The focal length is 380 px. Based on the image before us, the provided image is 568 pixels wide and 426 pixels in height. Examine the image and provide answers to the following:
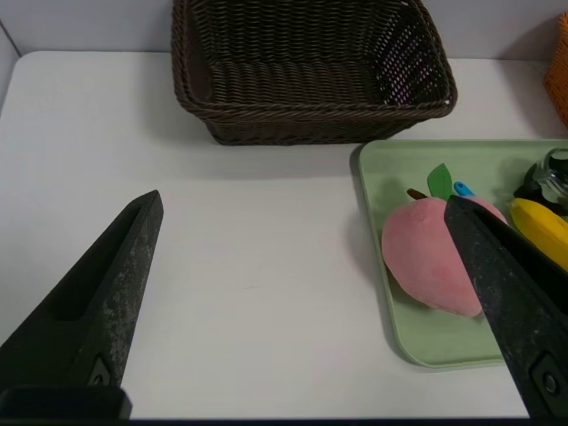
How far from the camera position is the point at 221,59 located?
1.665 feet

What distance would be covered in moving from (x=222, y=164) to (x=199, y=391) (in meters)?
0.247

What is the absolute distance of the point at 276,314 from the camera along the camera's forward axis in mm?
378

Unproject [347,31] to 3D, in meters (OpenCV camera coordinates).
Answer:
(0.083, -0.238, 0.502)

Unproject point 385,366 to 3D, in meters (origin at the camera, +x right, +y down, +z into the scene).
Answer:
(0.097, 0.148, 0.367)

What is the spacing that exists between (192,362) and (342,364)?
14.1 cm

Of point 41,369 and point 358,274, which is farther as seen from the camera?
point 358,274

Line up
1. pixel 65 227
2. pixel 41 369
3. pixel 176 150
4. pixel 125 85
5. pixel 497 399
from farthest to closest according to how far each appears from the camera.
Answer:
1. pixel 125 85
2. pixel 176 150
3. pixel 65 227
4. pixel 497 399
5. pixel 41 369

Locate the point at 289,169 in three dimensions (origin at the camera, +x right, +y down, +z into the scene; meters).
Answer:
(0.006, -0.052, 0.461)

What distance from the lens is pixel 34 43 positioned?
1.610 ft

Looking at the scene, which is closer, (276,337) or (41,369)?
(41,369)

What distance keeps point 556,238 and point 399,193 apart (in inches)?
6.72

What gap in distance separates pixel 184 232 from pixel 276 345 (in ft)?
0.496

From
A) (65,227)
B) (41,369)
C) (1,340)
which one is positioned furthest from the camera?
(65,227)

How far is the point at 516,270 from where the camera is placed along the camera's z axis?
9.0 cm

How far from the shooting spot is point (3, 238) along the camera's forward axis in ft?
1.242

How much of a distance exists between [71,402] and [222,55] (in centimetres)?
51.0

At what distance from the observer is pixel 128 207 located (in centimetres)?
10.8

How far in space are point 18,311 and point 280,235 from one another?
26.5 cm

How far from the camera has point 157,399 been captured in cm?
33.0

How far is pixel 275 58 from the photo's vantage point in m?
0.520

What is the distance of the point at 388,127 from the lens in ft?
1.453
